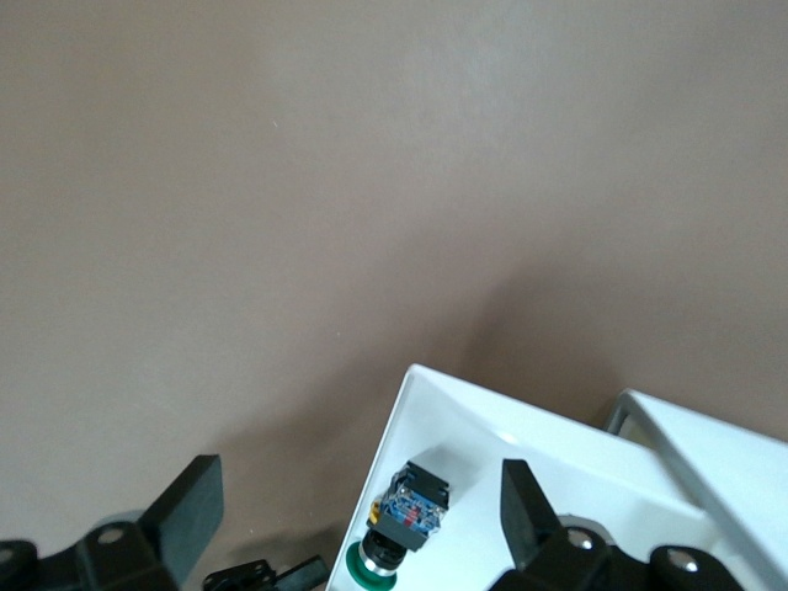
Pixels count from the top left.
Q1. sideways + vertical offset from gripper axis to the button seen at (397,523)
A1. Right by 0.5 inches, down by 3.8 inches.

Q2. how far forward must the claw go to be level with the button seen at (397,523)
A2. Roughly 4.8 inches.

